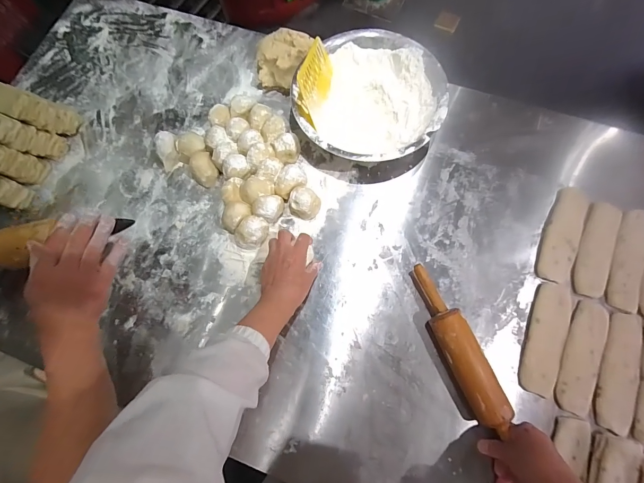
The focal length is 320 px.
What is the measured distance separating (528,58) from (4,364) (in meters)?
2.432

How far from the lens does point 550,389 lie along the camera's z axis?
0.513m

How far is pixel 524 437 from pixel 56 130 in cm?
98.5

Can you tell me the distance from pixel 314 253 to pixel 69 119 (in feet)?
1.920

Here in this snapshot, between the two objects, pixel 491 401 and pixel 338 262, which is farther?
pixel 338 262

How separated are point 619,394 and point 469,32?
190.0cm

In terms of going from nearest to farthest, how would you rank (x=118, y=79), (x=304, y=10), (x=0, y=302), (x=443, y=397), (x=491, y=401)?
1. (x=491, y=401)
2. (x=443, y=397)
3. (x=0, y=302)
4. (x=118, y=79)
5. (x=304, y=10)

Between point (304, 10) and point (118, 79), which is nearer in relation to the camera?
point (118, 79)

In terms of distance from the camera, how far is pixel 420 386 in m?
0.526

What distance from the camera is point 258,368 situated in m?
0.391

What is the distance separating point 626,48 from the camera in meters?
1.629

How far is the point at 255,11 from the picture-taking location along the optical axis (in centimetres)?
165.8

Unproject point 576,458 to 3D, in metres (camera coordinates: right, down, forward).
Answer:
(0.384, 0.327, 0.486)

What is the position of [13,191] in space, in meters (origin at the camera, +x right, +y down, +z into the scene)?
(-0.596, -0.097, 0.623)

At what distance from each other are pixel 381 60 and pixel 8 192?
76.8 cm

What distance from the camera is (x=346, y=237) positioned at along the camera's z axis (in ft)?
1.964

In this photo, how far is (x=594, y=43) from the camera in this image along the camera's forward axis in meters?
1.656

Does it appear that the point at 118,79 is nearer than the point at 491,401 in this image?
No

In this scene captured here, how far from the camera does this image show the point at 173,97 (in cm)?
70.4

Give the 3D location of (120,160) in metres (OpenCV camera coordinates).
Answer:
(-0.414, -0.166, 0.662)

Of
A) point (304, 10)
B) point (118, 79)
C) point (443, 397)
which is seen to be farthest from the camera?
point (304, 10)

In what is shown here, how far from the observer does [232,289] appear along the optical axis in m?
0.576

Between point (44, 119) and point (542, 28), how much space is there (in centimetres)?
215.9
